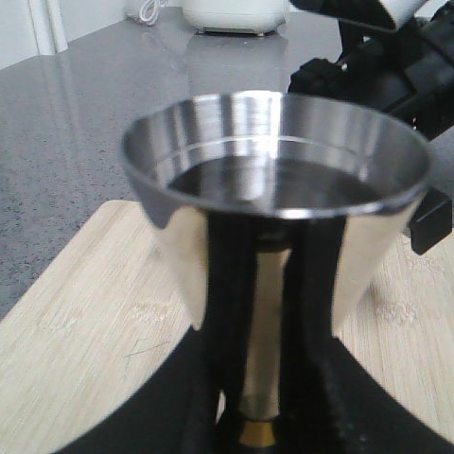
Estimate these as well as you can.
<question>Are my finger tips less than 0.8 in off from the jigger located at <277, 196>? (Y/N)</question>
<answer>N</answer>
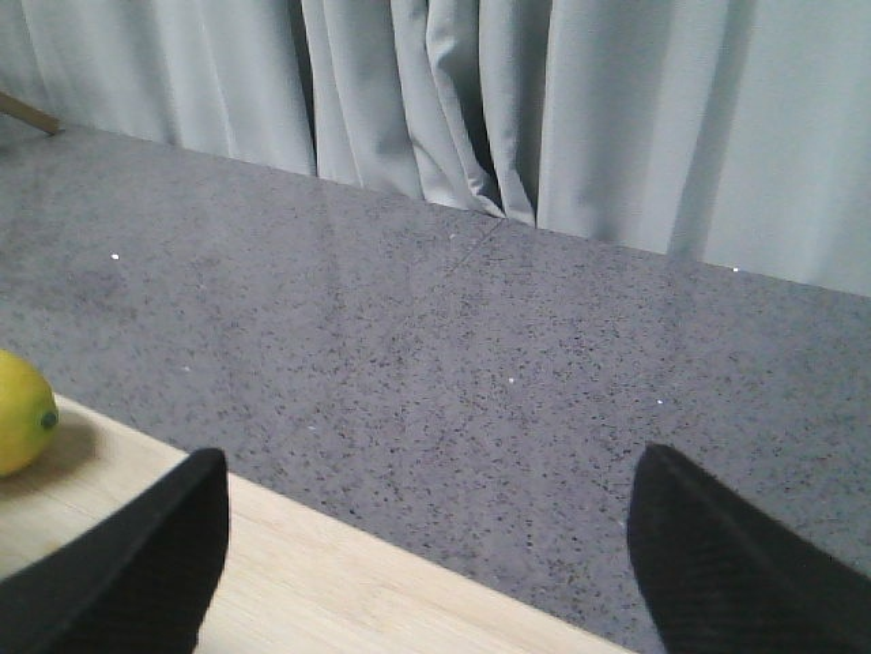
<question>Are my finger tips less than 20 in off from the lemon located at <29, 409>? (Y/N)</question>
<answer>Y</answer>
